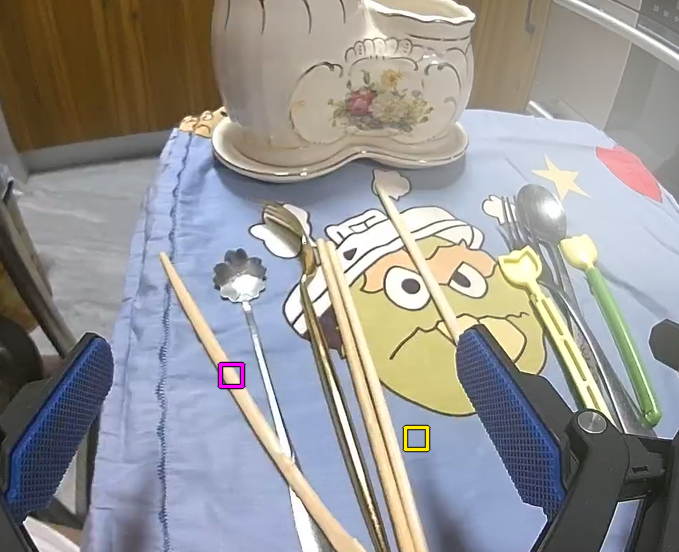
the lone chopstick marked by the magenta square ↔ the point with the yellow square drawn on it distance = 8 cm.
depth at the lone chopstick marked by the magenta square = 18 cm.
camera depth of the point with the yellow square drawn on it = 17 cm.
